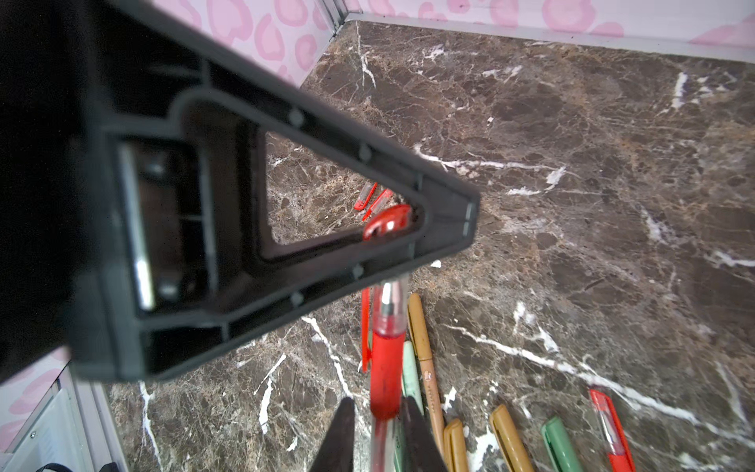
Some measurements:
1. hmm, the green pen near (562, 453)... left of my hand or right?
right
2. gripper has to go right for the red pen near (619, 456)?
yep
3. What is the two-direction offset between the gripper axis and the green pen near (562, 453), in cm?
right by 13.5 centimeters / down by 12.8 centimeters
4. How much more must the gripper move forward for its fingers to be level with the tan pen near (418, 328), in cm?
12.8 centimeters
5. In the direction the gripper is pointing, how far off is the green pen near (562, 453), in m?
0.044 meters
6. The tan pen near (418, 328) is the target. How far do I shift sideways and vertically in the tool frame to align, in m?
right by 0.041 meters / down by 0.099 meters
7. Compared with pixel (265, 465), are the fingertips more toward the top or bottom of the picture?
top
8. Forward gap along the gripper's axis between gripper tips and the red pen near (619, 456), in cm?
3.8 centimeters
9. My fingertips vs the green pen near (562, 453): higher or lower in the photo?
higher
